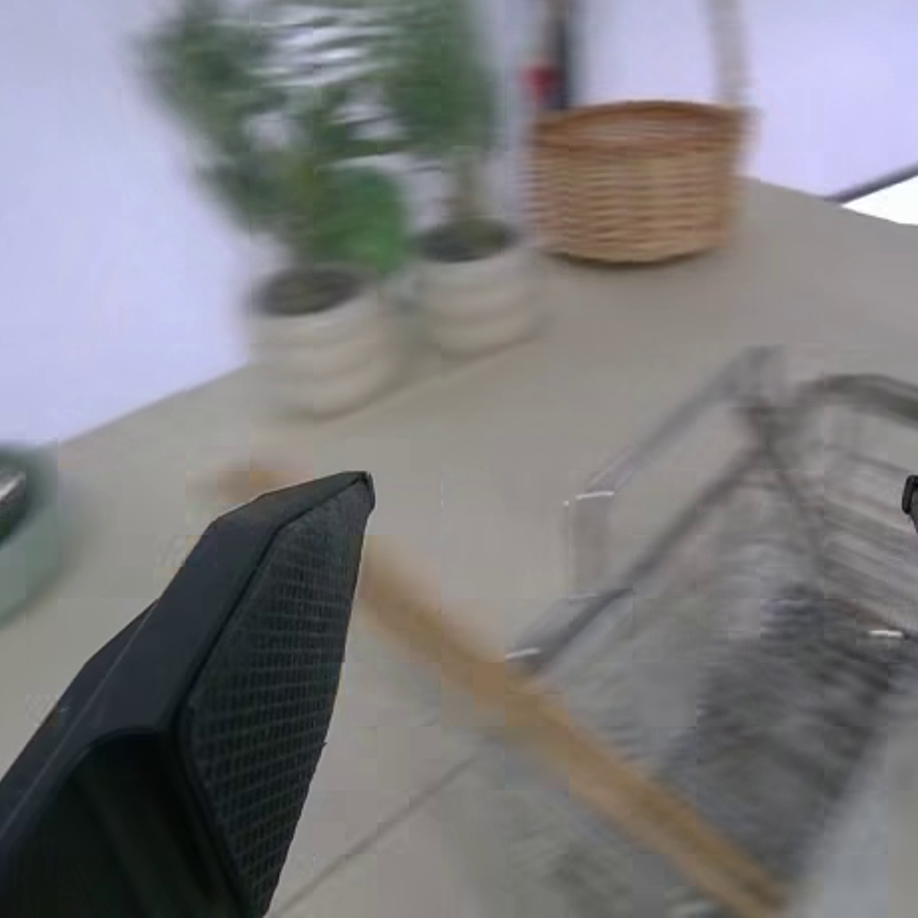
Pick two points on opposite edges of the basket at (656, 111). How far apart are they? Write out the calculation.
Physical size ≈ 18.8 cm
Opposite edges: (553, 111), (745, 111)
Apparent size = 745 − 553 = 192 px
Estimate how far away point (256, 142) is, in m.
0.467
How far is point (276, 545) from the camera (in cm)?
7.4
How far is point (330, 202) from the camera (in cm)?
50.8
